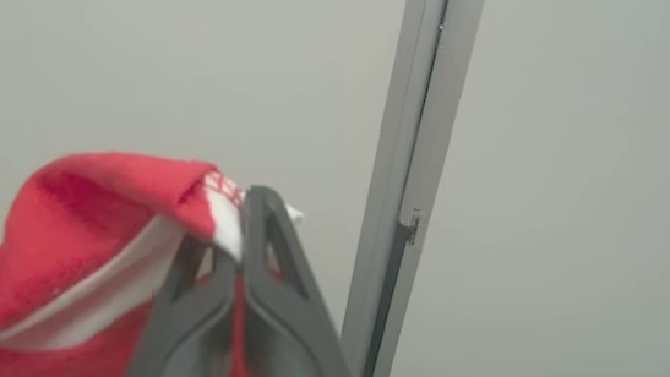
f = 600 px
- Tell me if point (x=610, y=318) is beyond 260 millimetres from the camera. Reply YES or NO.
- YES
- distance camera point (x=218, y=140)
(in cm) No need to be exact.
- 73 centimetres
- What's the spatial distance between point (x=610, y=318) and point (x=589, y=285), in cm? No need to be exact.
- 4 centimetres
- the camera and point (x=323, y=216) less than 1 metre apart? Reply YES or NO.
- YES
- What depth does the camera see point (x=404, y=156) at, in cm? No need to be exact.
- 66 centimetres
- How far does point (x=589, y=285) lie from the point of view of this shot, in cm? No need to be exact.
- 64 centimetres
